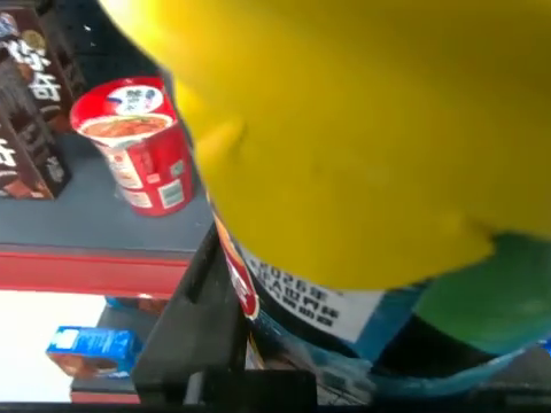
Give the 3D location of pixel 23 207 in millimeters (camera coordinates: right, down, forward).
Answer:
(-251, 1, 384)

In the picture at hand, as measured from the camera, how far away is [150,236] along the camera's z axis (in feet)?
1.18

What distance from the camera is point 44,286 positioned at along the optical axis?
0.36 metres

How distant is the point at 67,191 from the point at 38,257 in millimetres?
81

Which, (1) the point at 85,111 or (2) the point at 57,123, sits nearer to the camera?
(1) the point at 85,111

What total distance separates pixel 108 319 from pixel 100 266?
0.43 meters

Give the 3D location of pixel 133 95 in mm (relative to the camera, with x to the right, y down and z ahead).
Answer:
(-124, -97, 335)

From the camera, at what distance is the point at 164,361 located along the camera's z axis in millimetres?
67

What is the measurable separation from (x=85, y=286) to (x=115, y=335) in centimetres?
30.6

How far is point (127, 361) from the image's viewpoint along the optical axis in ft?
2.01

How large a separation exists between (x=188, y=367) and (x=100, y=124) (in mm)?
285

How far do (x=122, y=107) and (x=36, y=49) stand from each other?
0.16 metres

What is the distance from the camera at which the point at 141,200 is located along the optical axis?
1.158ft

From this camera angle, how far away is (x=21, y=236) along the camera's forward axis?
35.8 centimetres

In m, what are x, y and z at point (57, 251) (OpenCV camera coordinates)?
(-0.198, 0.041, 0.349)

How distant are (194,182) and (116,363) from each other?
0.39m

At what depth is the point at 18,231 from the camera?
1.192 ft

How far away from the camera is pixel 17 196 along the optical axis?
1.272ft

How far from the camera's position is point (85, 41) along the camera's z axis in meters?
0.49
